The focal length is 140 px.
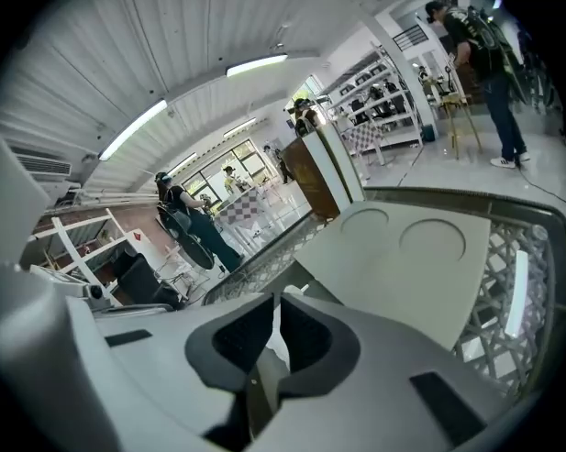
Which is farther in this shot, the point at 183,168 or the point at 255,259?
the point at 183,168

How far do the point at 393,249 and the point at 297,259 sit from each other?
0.14 metres

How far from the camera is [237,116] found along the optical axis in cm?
328.5

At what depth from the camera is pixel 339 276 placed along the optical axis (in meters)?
0.16

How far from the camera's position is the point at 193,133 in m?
2.86

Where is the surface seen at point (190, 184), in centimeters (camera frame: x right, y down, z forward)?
(-330.6, -148.8, 429.2)

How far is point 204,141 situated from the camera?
3.35 meters

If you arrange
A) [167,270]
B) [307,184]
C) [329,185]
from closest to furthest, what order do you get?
[329,185] < [307,184] < [167,270]

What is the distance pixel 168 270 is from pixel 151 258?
1.285 feet

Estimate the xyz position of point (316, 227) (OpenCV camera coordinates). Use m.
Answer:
(0.095, 0.005, 0.395)

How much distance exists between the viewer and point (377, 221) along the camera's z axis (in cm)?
19.6

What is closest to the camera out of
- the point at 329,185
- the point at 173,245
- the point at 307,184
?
the point at 329,185

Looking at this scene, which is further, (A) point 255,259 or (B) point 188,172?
(B) point 188,172

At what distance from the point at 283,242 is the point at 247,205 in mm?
1271

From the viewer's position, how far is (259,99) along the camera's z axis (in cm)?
322.1

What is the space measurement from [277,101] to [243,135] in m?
1.69

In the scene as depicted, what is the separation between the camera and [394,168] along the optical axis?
5.645 feet

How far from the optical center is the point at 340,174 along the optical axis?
0.29m

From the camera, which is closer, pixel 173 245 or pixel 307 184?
pixel 307 184

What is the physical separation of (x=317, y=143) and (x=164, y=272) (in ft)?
9.46

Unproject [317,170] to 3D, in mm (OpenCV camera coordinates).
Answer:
(74, -118, 278)

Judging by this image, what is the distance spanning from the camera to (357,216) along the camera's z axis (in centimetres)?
23.4

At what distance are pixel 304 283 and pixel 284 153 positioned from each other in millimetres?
325
